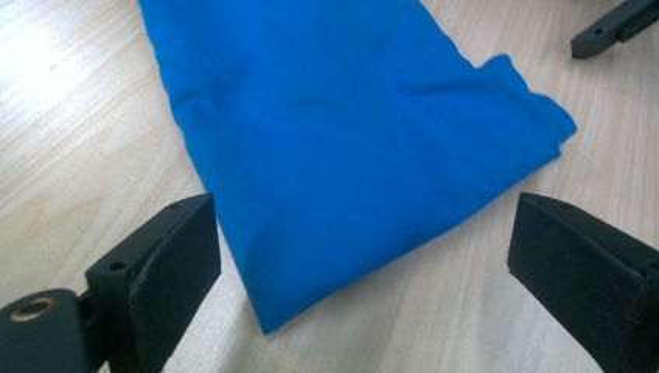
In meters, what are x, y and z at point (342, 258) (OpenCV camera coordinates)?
(0.004, 0.024, 0.111)

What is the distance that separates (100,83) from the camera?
17.0cm

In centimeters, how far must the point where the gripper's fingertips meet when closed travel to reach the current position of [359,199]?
1.5

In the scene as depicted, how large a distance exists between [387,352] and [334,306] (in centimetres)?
2.5

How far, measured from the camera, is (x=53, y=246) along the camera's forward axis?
0.132 m

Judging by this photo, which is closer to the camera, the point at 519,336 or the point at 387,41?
the point at 519,336

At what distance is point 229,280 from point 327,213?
0.043m

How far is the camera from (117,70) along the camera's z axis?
0.174 m

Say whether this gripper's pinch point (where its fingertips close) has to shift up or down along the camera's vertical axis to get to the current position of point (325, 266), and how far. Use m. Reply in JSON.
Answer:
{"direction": "down", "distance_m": 0.018}

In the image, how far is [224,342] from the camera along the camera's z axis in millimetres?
121

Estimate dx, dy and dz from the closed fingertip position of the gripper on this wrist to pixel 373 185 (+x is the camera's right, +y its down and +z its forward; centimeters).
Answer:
(0.8, -0.8, 2.0)

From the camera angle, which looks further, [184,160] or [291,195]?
[184,160]

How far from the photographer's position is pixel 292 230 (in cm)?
11.8

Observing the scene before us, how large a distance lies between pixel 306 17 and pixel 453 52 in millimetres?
82

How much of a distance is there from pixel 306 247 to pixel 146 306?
0.058m

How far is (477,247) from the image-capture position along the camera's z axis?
0.143 m

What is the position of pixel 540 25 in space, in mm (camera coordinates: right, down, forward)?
(134, -103, 214)

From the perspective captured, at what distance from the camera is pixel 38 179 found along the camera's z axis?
0.144m

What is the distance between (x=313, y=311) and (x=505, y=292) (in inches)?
3.05

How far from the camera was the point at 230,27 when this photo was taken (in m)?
0.177

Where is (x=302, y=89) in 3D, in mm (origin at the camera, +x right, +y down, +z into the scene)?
(-13, -47, 162)

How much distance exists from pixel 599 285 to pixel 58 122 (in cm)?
20.9

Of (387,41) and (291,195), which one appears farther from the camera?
(387,41)

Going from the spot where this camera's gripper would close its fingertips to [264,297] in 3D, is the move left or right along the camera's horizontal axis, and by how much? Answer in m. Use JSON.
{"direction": "left", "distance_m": 0.033}

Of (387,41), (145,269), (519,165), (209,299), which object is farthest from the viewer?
(387,41)

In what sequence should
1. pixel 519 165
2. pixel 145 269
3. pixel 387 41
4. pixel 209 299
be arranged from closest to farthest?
1. pixel 145 269
2. pixel 209 299
3. pixel 519 165
4. pixel 387 41

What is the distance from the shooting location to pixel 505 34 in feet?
0.682
